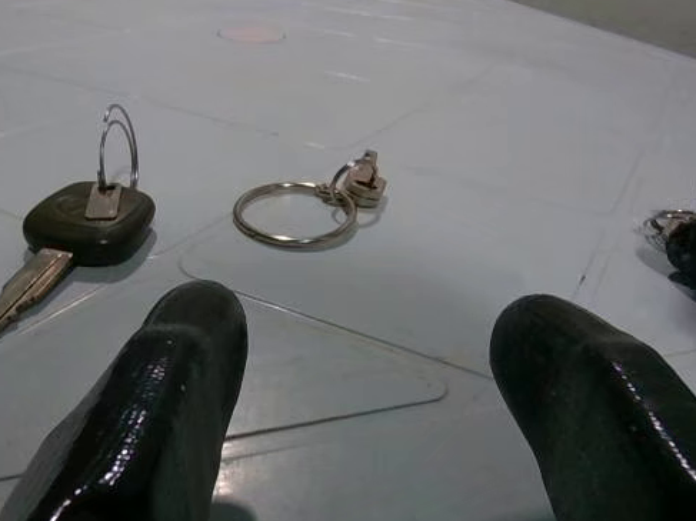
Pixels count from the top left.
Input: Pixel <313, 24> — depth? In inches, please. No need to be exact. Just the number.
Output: 21
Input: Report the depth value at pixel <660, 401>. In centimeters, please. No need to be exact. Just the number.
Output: 7
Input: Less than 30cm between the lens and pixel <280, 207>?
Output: Yes
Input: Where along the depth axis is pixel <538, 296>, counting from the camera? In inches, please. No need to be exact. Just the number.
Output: 4
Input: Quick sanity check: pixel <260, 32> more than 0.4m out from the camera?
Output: Yes
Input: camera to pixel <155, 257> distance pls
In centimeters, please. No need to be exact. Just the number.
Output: 19
